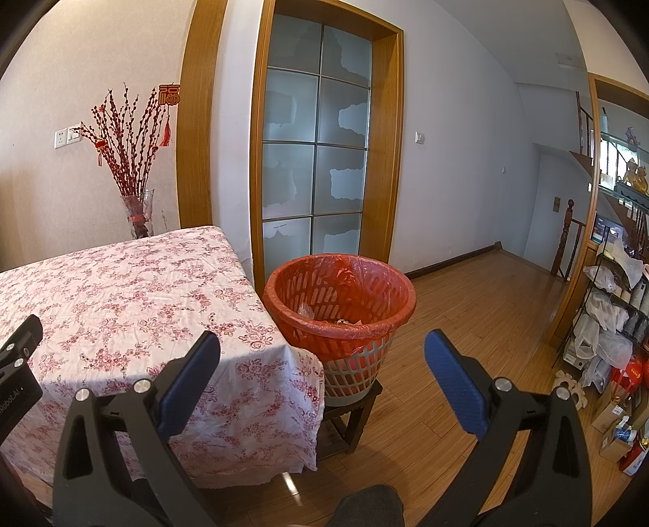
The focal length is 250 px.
Q: What's the camera depth reading for the spot at column 302, row 159?
(A) 446.0 cm
(B) 155.4 cm
(C) 91.8 cm
(D) 263.3 cm
A: B
Q: Give me the difference in range between the spot at column 492, row 166 and the spot at column 279, row 68, the first being farther.
(A) 116.2 cm
(B) 181.7 cm
A: A
Q: Which is the far one, the spot at column 134, row 208 or the spot at column 280, row 432?
(A) the spot at column 134, row 208
(B) the spot at column 280, row 432
A: A
Q: What distance is the spot at column 414, row 401 from the camera at?
(A) 177.4 cm
(B) 320.3 cm
(C) 54.4 cm
(D) 98.2 cm
A: D
Q: Along the viewing direction, how far away is the spot at column 482, row 335?
(A) 142.0 cm
(B) 82.5 cm
(C) 244.3 cm
A: A
